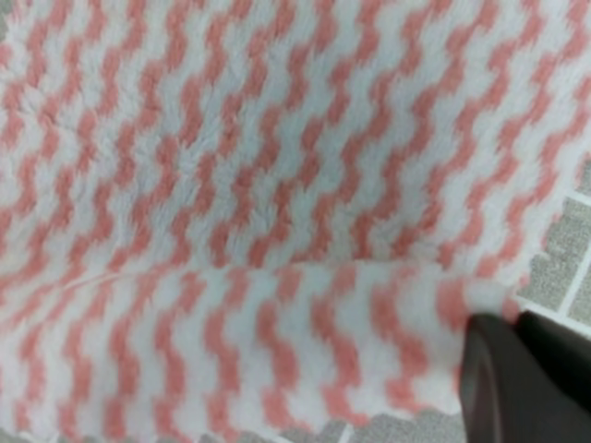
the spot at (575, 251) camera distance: 7.8 inches.
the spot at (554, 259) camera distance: 7.9 inches.
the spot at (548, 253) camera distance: 7.9 inches.
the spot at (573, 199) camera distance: 7.8 inches.
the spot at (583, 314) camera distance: 7.8 inches.
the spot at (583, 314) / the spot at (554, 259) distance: 0.8 inches.
